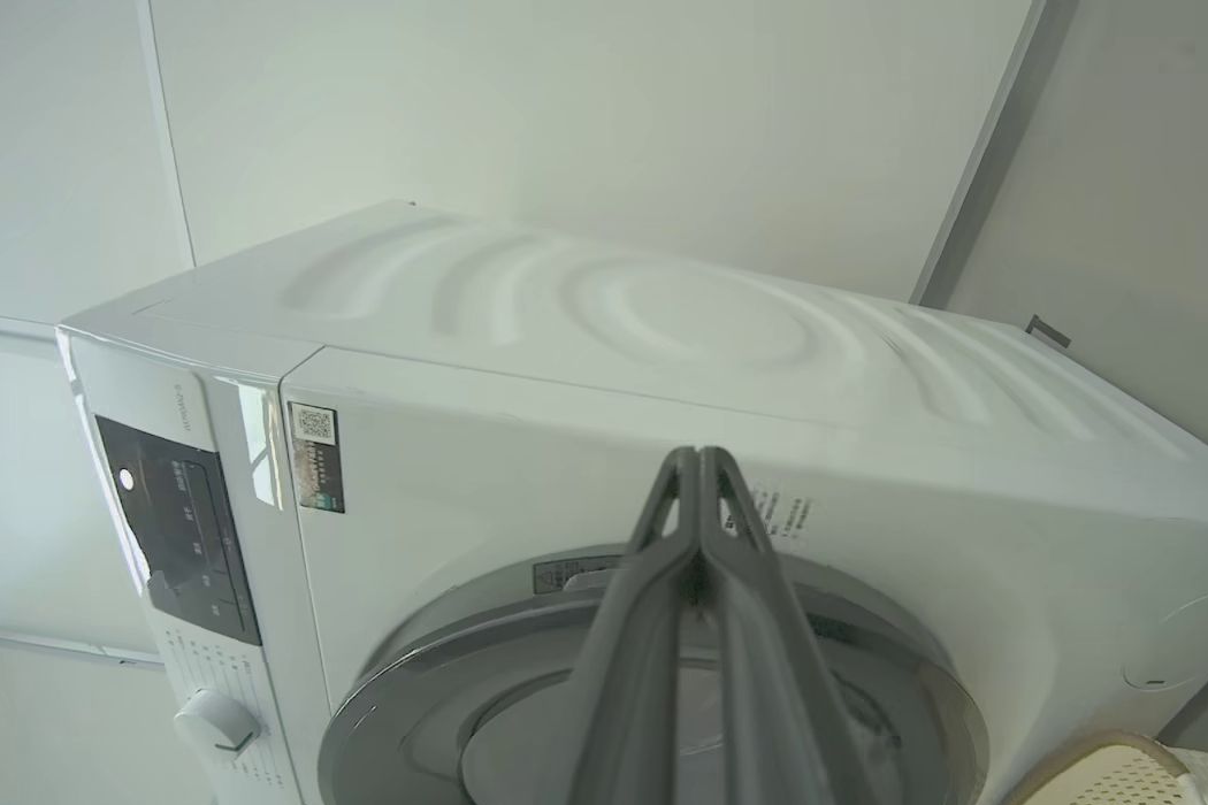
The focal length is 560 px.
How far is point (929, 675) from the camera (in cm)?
32.6
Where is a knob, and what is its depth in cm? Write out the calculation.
Pixel: (213, 725)
Edge pixels: (189, 699), (241, 750)
Apparent size = sqrt((241 - 189)^2 + (750 - 699)^2) = 73 px
Physical size: about 5.2 cm
Distance = focal length * physical size / apparent size = 560 * 5.2 / 73 = 39.9 cm
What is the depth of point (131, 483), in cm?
32.3
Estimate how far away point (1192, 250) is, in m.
0.569
